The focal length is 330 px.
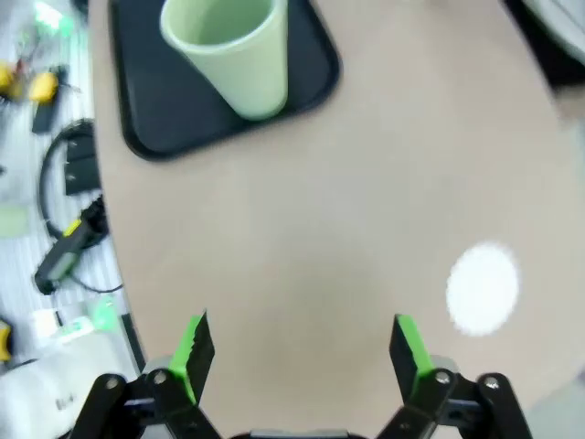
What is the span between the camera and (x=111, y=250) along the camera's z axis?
0.508 metres

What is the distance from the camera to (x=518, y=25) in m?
0.359

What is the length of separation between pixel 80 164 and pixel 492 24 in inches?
27.19

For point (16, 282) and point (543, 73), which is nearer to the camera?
point (543, 73)

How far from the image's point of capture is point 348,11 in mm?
344

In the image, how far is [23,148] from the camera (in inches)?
20.43

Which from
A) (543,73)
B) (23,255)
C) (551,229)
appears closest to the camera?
(551,229)

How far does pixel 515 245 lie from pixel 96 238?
24.02 inches

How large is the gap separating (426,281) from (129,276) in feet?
1.098

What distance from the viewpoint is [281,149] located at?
346mm

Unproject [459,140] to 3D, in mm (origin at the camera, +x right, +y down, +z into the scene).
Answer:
(187, -100, 335)

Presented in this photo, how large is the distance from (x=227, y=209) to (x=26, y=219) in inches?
19.47

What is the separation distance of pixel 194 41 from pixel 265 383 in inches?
13.81

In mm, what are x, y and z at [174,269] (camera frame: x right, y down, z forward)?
(-133, 45, 349)

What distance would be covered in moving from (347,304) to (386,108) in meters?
0.217

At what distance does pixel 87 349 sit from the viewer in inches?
16.87

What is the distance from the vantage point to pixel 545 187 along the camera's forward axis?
32.8 cm

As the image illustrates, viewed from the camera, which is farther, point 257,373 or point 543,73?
point 543,73

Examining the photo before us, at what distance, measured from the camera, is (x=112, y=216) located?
354mm

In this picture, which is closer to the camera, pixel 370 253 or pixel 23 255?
pixel 370 253

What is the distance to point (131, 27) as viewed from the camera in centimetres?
35.9

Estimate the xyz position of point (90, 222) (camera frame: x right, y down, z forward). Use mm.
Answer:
(-330, -10, 468)

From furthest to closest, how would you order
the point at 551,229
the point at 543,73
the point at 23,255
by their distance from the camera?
1. the point at 23,255
2. the point at 543,73
3. the point at 551,229
